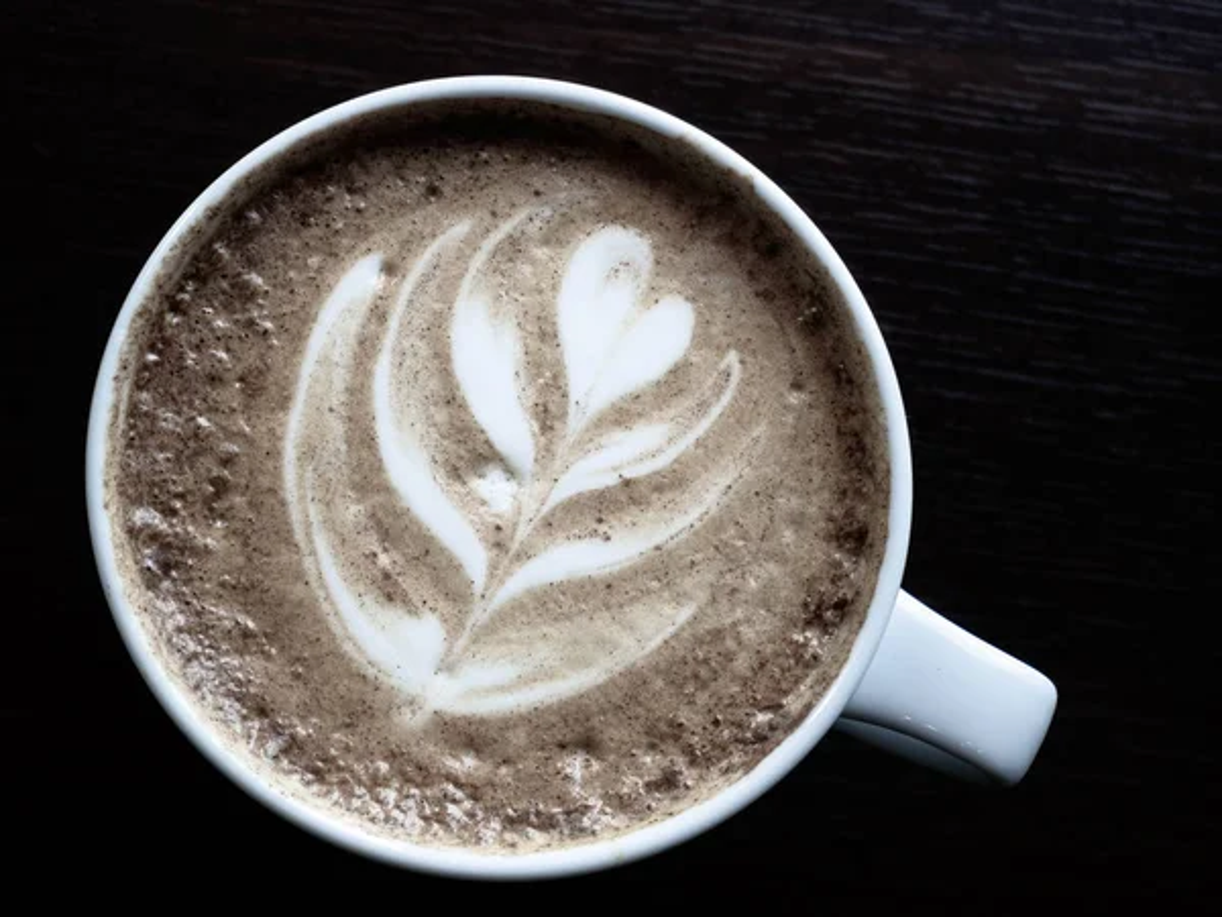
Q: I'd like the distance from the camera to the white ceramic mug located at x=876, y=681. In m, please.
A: That's 0.229 meters.
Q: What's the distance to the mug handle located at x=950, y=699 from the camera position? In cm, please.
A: Looks like 23.1 centimeters.
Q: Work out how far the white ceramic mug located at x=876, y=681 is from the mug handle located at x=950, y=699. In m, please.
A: That's roughly 0.010 meters.
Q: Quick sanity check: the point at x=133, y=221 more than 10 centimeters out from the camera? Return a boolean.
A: true
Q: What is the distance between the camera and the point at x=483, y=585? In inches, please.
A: I'd estimate 8.8 inches.
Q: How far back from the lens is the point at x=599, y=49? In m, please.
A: The depth is 0.268 meters.
